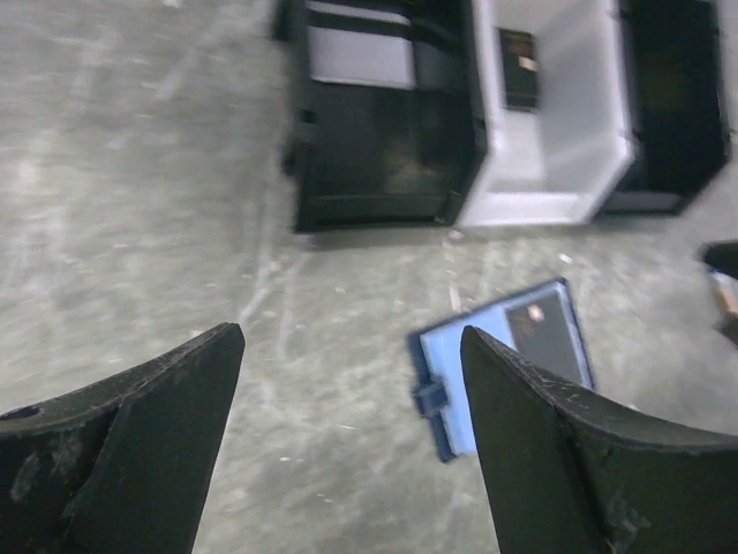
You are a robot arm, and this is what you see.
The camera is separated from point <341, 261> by 32.6 cm.
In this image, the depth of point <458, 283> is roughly 35.9 cm.
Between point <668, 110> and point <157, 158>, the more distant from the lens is point <668, 110>.
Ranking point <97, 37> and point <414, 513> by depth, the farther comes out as point <414, 513>.
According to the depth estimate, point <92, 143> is 27.4 cm from the camera.
